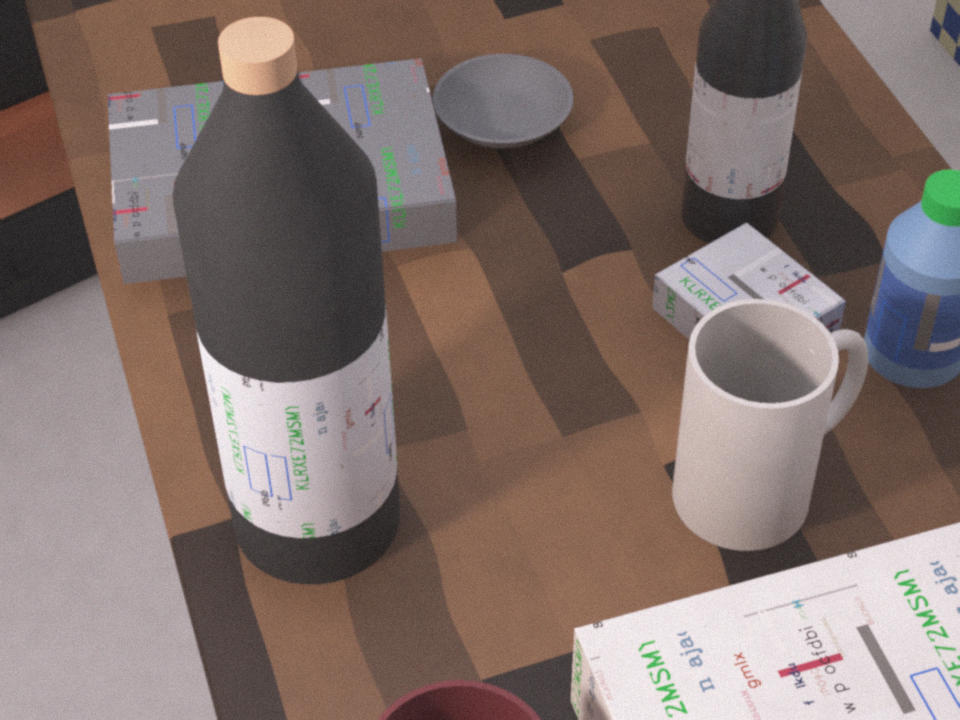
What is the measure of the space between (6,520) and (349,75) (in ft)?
3.259

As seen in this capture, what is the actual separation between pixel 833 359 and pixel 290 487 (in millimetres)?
269

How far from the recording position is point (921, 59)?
8.124 feet

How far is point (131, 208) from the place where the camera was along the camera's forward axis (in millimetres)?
1042

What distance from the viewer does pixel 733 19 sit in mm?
955

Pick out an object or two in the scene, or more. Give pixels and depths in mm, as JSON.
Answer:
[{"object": "mug", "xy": [755, 445], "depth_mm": 848}, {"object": "bowl", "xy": [503, 100], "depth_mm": 1154}]

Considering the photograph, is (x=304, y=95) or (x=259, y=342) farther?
(x=259, y=342)

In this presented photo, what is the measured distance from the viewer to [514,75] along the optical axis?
3.806 feet

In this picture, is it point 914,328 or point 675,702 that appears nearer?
point 675,702

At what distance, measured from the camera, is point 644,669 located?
78.9 cm

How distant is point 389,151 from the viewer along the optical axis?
107.4 centimetres

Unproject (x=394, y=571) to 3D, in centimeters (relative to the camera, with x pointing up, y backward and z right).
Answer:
(-10.9, -90.4, -4.4)

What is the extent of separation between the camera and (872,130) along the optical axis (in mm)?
1136

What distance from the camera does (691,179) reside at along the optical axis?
3.436 feet

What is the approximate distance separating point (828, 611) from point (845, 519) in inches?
4.87

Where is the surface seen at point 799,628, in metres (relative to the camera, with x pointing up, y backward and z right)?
(-0.123, -0.802, 0.146)

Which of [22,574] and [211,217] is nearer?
[211,217]

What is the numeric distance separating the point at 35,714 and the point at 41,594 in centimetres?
14.8
